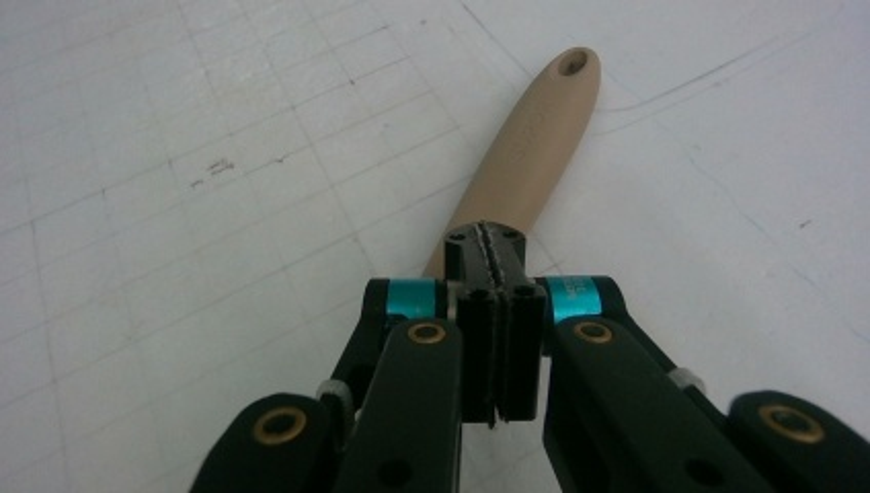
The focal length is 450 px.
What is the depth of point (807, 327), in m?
0.119
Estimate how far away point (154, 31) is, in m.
0.183
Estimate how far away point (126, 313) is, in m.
0.133
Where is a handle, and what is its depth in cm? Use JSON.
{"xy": [526, 159], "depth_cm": 12.8}
